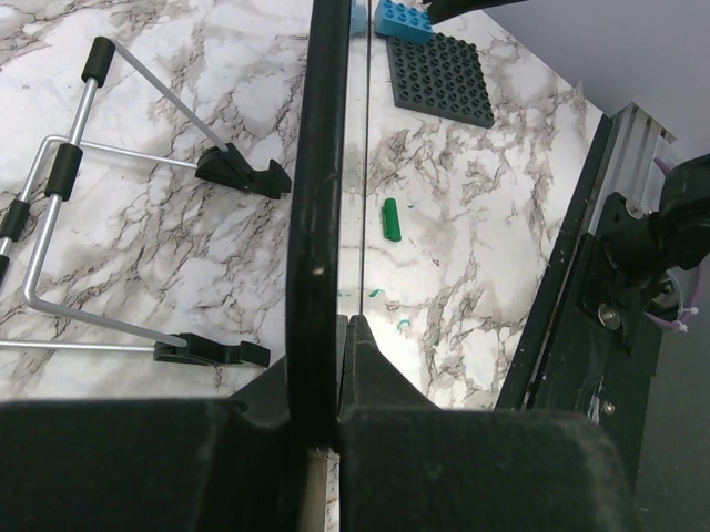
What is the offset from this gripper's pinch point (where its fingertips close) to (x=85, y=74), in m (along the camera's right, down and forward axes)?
(-0.134, -0.120, 0.072)

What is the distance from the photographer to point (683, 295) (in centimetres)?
54.1

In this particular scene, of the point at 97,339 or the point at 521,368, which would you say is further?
the point at 521,368

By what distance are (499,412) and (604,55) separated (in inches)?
30.21

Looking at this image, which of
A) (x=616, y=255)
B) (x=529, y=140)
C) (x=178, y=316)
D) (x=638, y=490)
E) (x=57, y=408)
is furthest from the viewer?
(x=529, y=140)

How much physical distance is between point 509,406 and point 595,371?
0.117 meters

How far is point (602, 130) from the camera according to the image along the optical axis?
618 millimetres

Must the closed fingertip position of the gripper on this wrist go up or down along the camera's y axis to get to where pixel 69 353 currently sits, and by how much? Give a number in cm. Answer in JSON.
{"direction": "down", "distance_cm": 3.3}

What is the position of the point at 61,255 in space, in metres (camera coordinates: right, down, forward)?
(-0.201, -0.011, 0.292)

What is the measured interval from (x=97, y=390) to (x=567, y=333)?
413 mm

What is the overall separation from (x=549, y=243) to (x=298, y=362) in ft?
1.549

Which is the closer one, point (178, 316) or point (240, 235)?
point (178, 316)

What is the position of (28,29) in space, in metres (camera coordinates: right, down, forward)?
(-0.263, -0.193, 0.344)

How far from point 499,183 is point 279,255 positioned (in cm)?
27.6

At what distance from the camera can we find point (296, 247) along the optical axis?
2.65 inches

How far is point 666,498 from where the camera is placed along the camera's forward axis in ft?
1.333

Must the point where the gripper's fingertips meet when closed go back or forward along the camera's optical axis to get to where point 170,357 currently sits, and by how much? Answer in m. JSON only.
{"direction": "forward", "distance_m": 0.133}

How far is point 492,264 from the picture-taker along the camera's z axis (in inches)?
17.21

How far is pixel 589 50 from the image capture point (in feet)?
2.082

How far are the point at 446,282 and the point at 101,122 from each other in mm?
319

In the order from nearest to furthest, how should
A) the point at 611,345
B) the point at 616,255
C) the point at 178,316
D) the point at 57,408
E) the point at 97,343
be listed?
the point at 57,408
the point at 97,343
the point at 178,316
the point at 611,345
the point at 616,255

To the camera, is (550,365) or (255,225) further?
(550,365)

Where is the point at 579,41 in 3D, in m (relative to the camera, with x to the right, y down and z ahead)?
(0.326, -0.338, 0.632)

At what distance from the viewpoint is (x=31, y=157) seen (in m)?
0.308

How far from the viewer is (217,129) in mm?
375

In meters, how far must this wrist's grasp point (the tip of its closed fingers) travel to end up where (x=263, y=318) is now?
0.191

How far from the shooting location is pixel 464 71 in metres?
0.526
